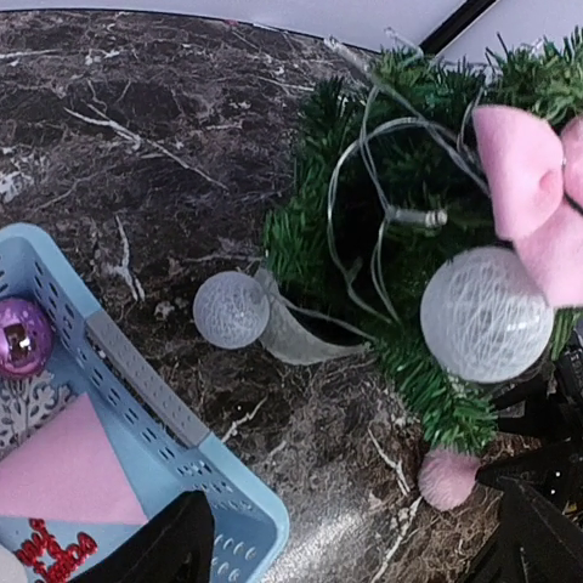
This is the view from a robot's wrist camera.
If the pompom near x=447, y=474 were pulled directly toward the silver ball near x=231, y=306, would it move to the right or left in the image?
left
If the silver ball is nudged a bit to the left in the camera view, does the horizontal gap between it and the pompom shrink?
no
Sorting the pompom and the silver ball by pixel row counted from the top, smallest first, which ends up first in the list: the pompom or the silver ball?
the silver ball
